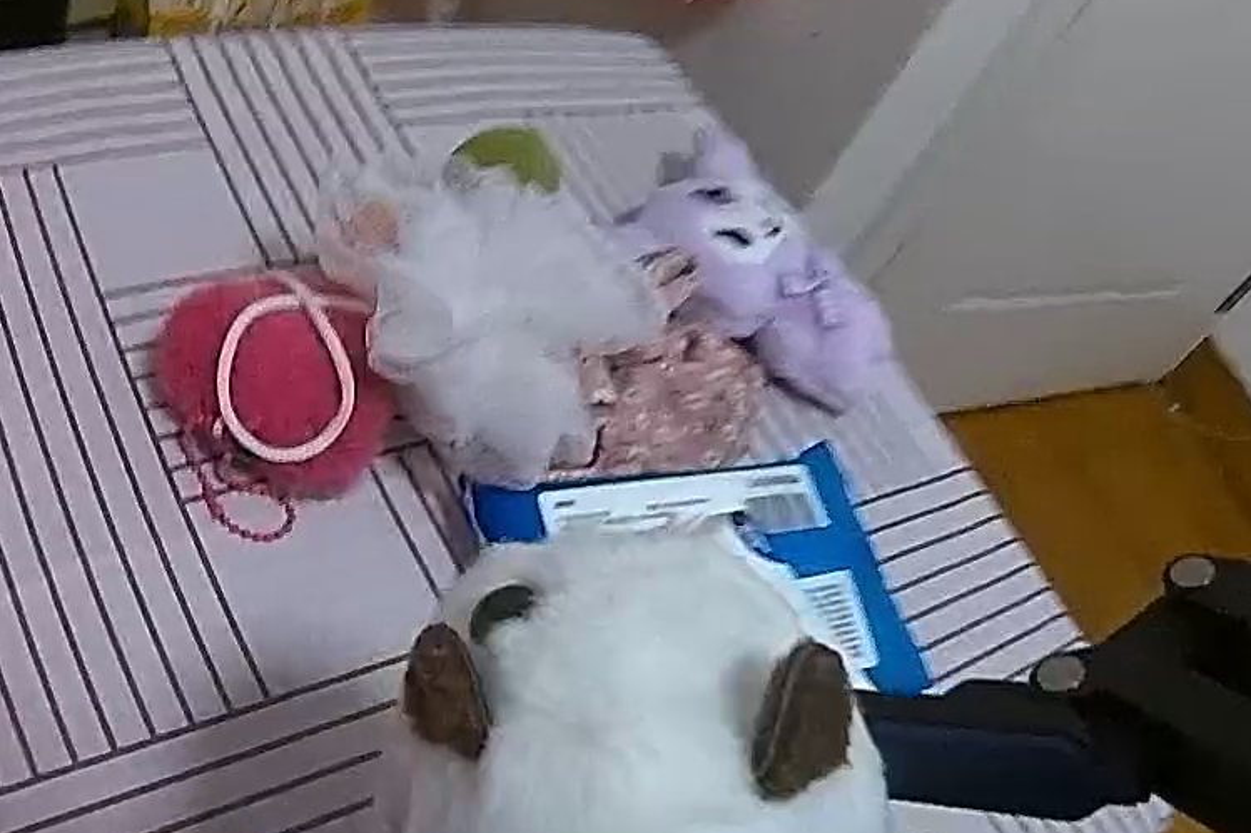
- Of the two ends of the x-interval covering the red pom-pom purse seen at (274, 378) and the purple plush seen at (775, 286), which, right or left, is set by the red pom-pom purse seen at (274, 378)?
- Left.
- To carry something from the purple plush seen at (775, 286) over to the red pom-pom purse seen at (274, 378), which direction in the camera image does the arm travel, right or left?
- Left.
